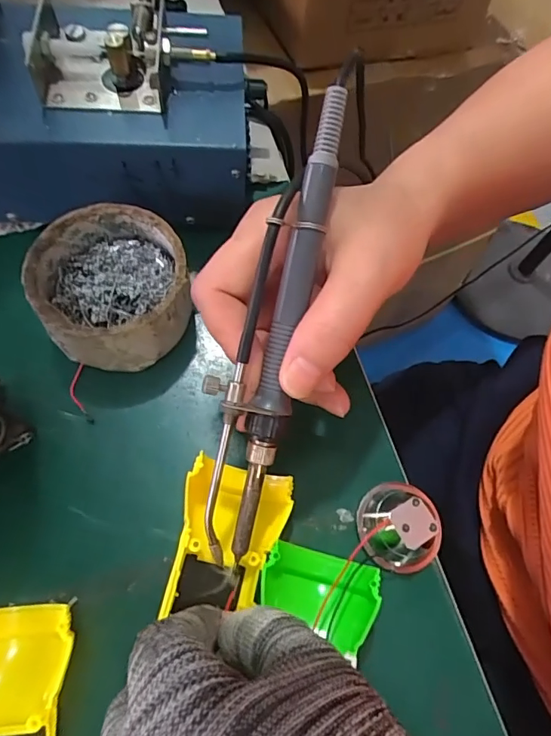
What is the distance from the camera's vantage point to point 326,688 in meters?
0.14

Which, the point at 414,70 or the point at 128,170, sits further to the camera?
the point at 414,70

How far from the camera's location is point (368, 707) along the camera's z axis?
0.14m

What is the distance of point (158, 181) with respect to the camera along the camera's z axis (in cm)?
28.0

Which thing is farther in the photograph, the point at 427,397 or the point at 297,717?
the point at 427,397

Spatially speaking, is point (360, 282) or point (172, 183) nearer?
point (360, 282)

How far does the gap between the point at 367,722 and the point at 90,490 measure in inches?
6.89

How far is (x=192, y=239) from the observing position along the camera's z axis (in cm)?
32.6

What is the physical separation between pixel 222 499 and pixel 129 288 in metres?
0.13

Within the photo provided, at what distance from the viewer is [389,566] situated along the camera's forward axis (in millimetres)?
241

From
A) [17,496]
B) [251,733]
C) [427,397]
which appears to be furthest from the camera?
[427,397]

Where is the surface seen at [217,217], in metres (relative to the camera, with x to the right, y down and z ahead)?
(-0.038, -0.098, 0.309)

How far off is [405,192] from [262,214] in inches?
2.90

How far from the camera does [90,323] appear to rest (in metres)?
0.27

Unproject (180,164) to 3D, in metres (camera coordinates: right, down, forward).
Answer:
(-0.054, -0.115, 0.269)

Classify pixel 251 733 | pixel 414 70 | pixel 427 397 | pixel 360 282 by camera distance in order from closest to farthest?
pixel 251 733, pixel 360 282, pixel 427 397, pixel 414 70

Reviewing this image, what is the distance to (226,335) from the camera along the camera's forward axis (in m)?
0.20

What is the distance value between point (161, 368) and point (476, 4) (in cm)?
50.5

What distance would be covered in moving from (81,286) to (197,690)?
214 millimetres

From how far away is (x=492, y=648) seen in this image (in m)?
0.31

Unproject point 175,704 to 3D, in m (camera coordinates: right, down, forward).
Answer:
(-0.027, 0.092, 0.131)

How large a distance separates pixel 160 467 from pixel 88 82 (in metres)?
0.22

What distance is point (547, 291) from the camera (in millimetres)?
1184
